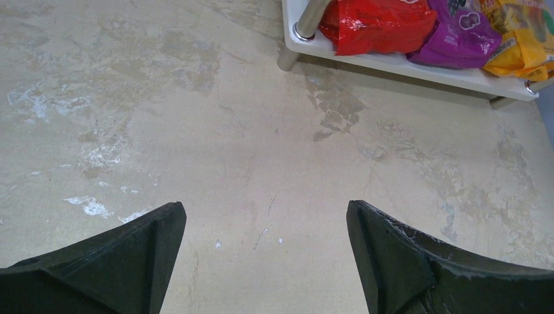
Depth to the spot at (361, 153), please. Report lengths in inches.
The camera is 15.9 inches from the spot at (361, 153).
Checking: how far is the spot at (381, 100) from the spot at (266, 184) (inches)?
I'd say 9.8 inches.
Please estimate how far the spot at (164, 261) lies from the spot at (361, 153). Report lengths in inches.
It's about 13.1 inches.
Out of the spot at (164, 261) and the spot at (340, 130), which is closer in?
The spot at (164, 261) is nearer the lens.
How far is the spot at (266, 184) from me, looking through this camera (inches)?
Roughly 13.3 inches.
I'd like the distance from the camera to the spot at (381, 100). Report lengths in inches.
It's roughly 17.8 inches from the lens.
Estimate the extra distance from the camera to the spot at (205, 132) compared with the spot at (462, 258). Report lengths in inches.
It's 10.1 inches farther away.
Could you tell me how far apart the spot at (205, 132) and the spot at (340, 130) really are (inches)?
That's roughly 7.4 inches.
